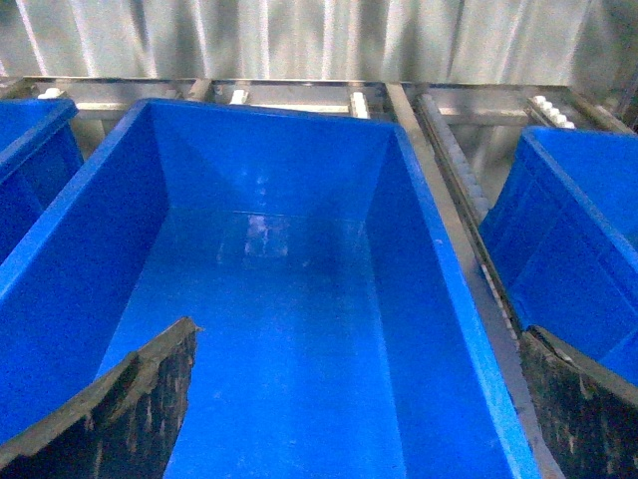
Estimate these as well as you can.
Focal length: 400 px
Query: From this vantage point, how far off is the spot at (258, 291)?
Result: About 0.512 meters
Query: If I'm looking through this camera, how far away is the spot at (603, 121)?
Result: About 0.889 meters
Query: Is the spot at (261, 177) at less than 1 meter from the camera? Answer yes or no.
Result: Yes
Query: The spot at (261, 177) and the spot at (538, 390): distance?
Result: About 0.537 meters
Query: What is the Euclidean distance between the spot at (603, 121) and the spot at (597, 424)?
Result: About 1.052 meters
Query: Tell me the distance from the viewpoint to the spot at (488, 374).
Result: About 0.255 meters
